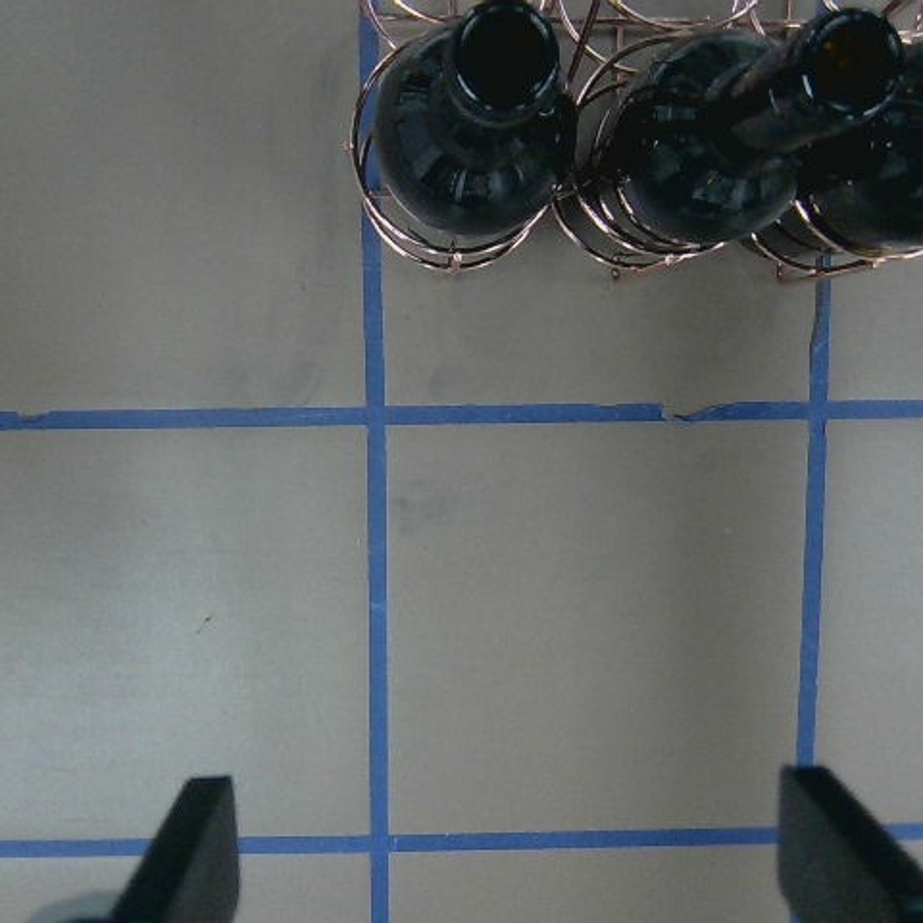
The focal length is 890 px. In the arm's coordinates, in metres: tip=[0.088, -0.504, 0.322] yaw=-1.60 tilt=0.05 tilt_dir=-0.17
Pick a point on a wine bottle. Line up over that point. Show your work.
Wine bottle: at (475, 116)
Where the gripper would land: (455, 545)
Gap right in the picture ≈ 0.001 m
Gap up in the picture ≈ 0.142 m
Picture right, in the arm's axes = (cos(yaw), sin(yaw)) = (cos(-1.60), sin(-1.60)) = (-0.029, -1.000)
Picture up, in the arm's axes = (-sin(yaw), cos(yaw)) = (1.000, -0.029)
Move = gap right × picture right + gap up × picture up = 0.001 × (-0.029, -1.000) + 0.142 × (1.000, -0.029) = (0.142, -0.005) m
Goal = tip + move = (0.088, -0.504) + (0.142, -0.005) = (0.230, -0.509) m
Distance to move = √(0.142² + (-0.005)²) = 0.142 m
Lined up to begin with (within 0.02 m)? 0.142 ≥ 0.02, so no
